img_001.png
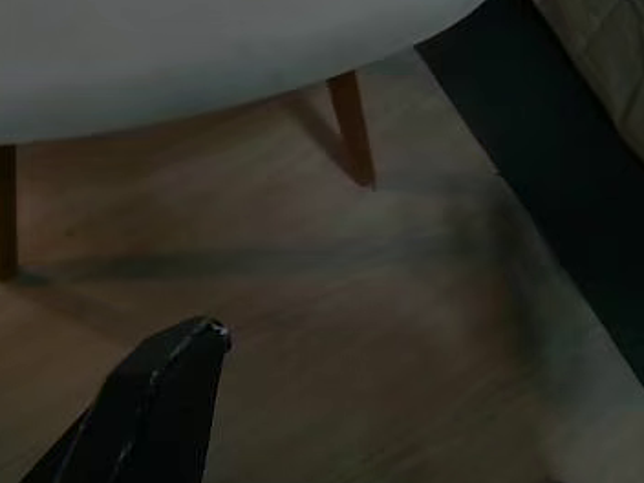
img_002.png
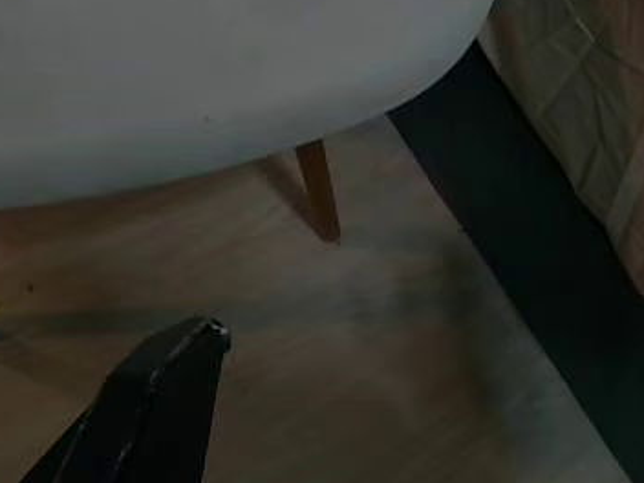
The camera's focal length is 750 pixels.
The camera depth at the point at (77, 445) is 76 mm.
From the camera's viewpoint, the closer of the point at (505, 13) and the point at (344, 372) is the point at (505, 13).
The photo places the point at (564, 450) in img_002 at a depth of 764 mm.
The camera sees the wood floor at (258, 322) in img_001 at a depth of 729 mm.
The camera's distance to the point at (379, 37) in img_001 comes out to 392 mm.
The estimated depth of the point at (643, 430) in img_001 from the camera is 743 mm.
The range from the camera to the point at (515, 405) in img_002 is 778 mm.
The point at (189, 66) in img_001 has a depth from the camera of 358 mm.
